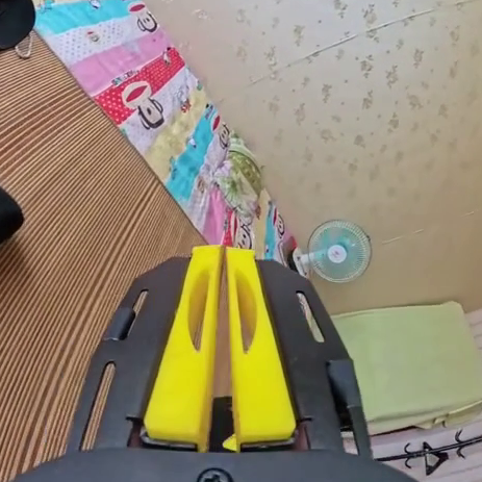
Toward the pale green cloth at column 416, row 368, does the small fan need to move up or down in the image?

Down

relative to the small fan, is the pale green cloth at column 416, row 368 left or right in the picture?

Right

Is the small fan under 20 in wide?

Yes

